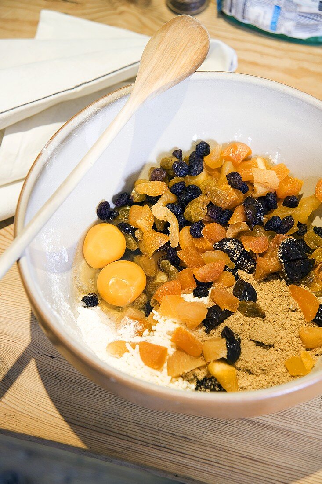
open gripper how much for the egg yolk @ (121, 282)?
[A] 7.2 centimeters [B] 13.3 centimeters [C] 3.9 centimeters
C
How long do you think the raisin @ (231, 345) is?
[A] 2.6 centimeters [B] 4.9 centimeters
A
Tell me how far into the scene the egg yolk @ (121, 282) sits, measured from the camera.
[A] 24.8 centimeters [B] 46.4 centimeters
B
